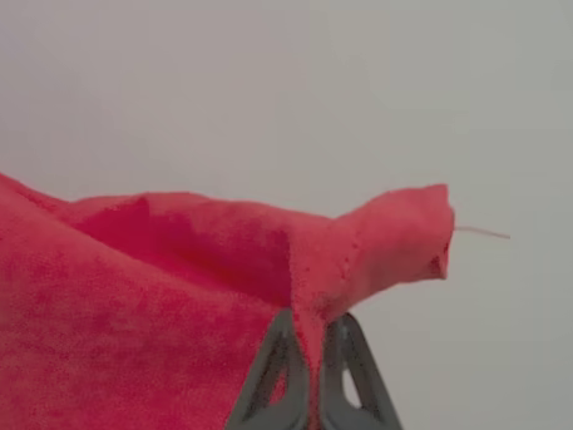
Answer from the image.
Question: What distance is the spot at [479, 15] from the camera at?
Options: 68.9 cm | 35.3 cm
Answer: 35.3 cm

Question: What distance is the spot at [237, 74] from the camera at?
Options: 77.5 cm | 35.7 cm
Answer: 35.7 cm

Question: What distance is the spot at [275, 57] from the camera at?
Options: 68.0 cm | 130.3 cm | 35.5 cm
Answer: 35.5 cm

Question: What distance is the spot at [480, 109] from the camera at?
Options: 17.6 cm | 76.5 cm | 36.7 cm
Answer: 36.7 cm

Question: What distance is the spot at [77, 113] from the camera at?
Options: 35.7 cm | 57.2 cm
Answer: 35.7 cm

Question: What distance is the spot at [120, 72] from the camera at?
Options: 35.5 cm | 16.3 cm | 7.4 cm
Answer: 35.5 cm

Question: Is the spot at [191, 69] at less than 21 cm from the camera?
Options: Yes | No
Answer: No

